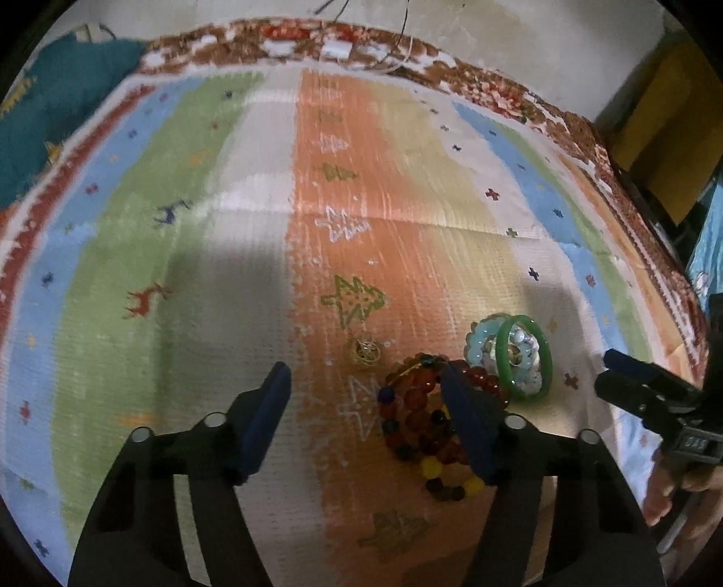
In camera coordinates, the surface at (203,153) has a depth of 8.7 inches.
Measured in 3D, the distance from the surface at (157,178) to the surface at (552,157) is 32.0 inches.
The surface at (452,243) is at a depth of 9.4 inches.
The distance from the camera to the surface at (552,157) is 21.2 inches.
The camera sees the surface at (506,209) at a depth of 11.8 inches.
